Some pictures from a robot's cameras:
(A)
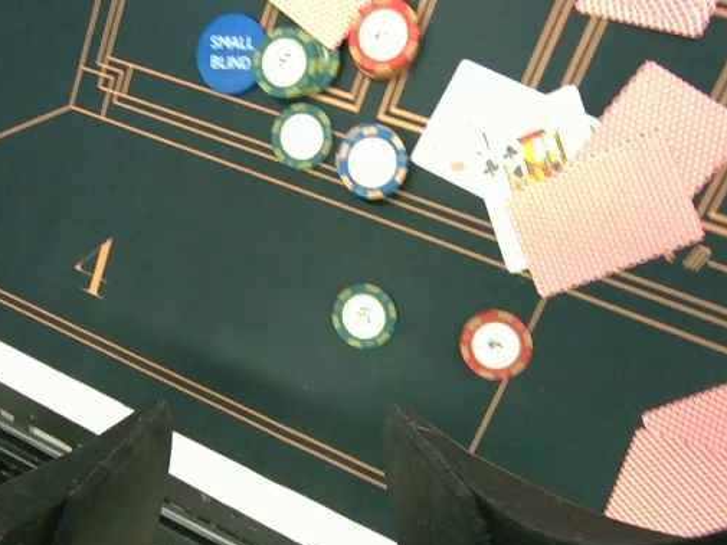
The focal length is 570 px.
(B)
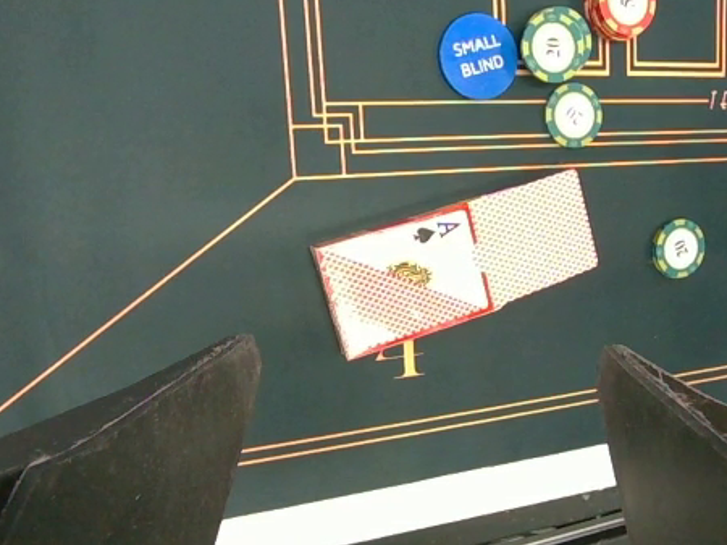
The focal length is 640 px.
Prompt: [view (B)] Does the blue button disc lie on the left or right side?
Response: Right

